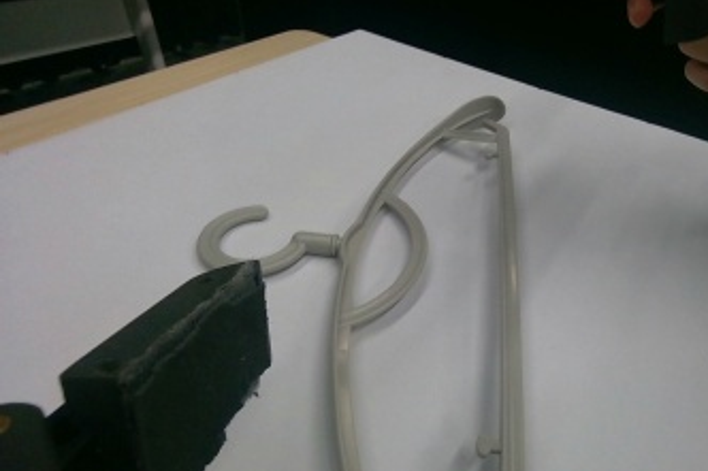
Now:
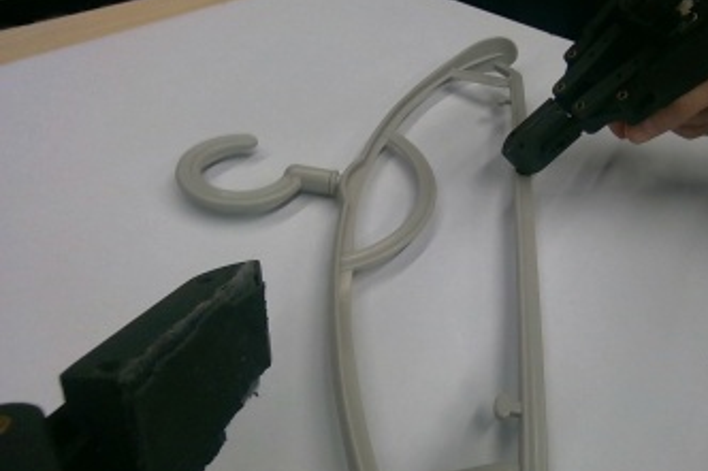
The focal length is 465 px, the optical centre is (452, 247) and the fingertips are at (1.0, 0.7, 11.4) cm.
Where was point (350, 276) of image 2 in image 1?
[349, 332]
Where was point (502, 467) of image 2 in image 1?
out of view
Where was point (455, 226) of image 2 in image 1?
[444, 279]
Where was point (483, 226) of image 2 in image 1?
[470, 277]
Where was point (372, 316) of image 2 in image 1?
[366, 368]
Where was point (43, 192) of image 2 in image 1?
[81, 263]
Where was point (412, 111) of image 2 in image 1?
[407, 171]
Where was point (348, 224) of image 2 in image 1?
[347, 283]
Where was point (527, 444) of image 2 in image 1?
out of view
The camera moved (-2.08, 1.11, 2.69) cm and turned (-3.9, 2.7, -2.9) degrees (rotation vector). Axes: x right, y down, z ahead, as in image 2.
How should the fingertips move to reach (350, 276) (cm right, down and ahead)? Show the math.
In image 1: (349, 332)
Lens distortion: small
With the camera's turn undone = (349, 332) rotated by (3.9, -2.7, 2.9) degrees = (323, 295)
Shift in x = 323 - 350 = -27 px
Pixels from centre = 323 - 452 = -129 px
Depth = (focal length × move right - pixels from centre × move ahead) / shift = (465 × (-2.08) - (-129) × 2.69) / (-27) = (-967.2 - (-347.01)) / (-27) = -620.19 / (-27) = 23.0 cm
Right of the camera = (x - centre x) × depth / focal length = (350 - 452) × 23.0 / 465 = -5.0 cm
Down from the camera = (y - centre y) × depth / focal length = (276 - 247) × 23.0 / 465 = 1.4 cm
From the fingertips = (right, down, depth) - fingertips = (-5.0, 1.4, 23.0) - (1.0, 0.7, 11.4) = (-6.0, 0.7, 11.6) cm
Between the fingers? no
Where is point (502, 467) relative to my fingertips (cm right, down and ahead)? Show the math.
In image 1: out of view, so can't triangulate
Estimated depth ≈ 16.7 cm
Right of the camera = (x - centre x) × depth / focal length = (502 - 452) × 16.7 / 465 = 1.8 cm
Down from the camera = (y - centre y) × depth / focal length = (467 - 247) × 16.7 / 465 = 7.9 cm
From the fingertips = (right, down, depth) - fingertips = (1.8, 7.9, 16.7) - (1.0, 0.7, 11.4) = (0.8, 7.2, 5.3) cm
Between the fingers? no
